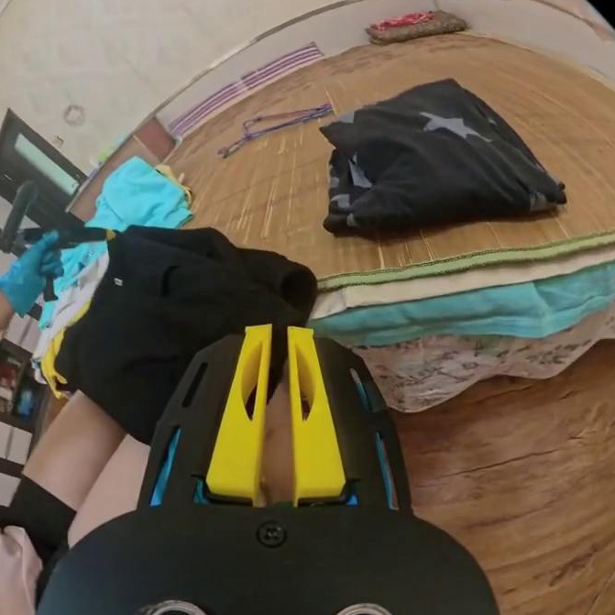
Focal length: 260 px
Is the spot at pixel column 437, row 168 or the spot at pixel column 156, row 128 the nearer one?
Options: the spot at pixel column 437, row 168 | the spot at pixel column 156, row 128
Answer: the spot at pixel column 437, row 168
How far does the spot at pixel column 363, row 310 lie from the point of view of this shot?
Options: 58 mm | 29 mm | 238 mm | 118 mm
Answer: 238 mm
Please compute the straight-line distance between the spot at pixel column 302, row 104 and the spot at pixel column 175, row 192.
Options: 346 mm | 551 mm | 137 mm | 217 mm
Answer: 551 mm
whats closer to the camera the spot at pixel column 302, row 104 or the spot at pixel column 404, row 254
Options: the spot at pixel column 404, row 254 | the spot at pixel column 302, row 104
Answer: the spot at pixel column 404, row 254
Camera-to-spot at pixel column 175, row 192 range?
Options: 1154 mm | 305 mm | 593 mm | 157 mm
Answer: 593 mm
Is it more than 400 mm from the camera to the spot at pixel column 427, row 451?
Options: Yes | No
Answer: Yes
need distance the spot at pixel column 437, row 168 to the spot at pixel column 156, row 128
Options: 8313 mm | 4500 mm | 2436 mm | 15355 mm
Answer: 2436 mm
